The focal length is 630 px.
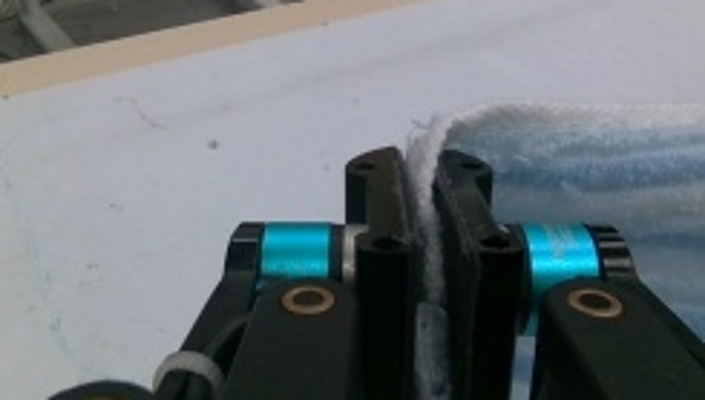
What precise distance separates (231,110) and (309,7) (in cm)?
15.0

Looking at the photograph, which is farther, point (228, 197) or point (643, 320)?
point (228, 197)

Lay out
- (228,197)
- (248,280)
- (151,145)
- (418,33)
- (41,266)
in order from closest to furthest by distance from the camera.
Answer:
(248,280) → (41,266) → (228,197) → (151,145) → (418,33)

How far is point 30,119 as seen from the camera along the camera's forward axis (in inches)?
12.55

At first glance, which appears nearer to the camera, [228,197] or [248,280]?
[248,280]

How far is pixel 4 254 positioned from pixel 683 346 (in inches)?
9.87

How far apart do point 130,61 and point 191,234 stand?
0.518 ft

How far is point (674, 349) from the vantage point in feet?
0.21

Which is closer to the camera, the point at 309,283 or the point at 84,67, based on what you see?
the point at 309,283

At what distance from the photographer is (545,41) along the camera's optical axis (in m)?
0.41

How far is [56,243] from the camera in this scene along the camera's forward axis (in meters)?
0.25

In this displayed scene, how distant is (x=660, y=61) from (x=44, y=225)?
0.37 meters

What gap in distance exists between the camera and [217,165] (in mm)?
298

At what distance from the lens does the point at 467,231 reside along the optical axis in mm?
86

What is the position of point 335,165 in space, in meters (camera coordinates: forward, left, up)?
(0.302, 0.008, 0.017)

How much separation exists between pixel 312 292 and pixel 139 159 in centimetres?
24.5

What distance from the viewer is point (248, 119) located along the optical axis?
328mm

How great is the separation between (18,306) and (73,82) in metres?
0.16

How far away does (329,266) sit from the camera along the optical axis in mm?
86

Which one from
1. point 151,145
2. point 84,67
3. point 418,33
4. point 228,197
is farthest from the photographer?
point 418,33

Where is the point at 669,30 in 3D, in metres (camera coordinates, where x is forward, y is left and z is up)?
(0.436, -0.224, 0.120)

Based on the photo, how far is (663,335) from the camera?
0.218ft

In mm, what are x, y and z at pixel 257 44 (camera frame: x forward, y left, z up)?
(391, 60, 99)
